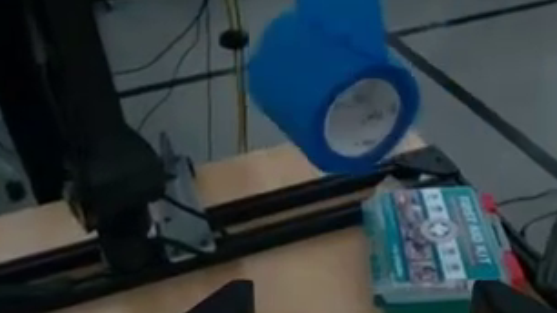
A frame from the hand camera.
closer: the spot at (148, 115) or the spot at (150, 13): spot at (148, 115)
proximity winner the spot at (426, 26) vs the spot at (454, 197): spot at (454, 197)
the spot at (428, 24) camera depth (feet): 10
